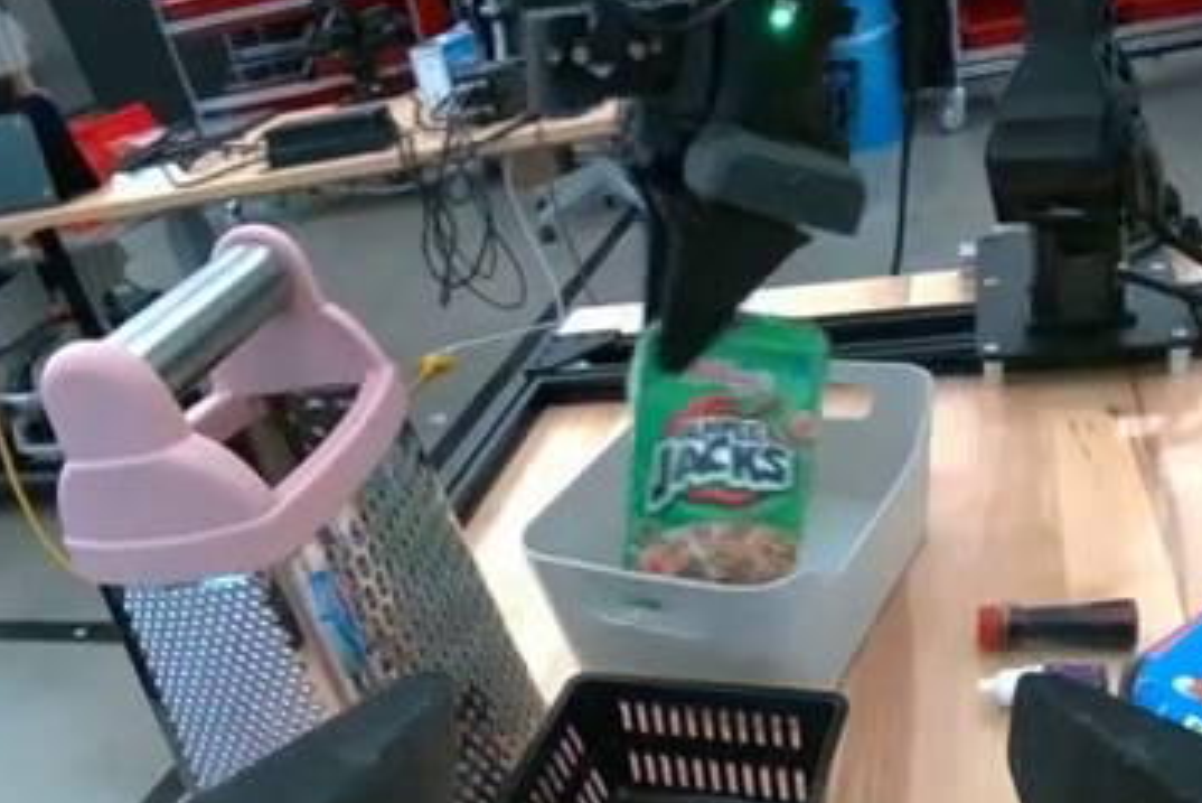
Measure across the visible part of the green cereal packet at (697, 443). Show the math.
True size ~ 7.6 cm
Endpoints: (629, 435), (812, 458)
Size in the image = sqrt((812 - 629)**2 + (458 - 435)**2) = 184 px
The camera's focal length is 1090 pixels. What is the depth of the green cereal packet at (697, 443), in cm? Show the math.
Depth = focal length * true size / size in the image = 1090 * 7.6 / 184 = 45.0 cm
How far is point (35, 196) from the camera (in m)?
2.354
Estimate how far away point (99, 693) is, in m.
2.140
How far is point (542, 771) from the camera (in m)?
0.405
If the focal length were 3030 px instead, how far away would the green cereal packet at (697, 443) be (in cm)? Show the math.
Depth = focal length * true size / size in the image = 3030 * 7.6 / 184 = 125.2 cm
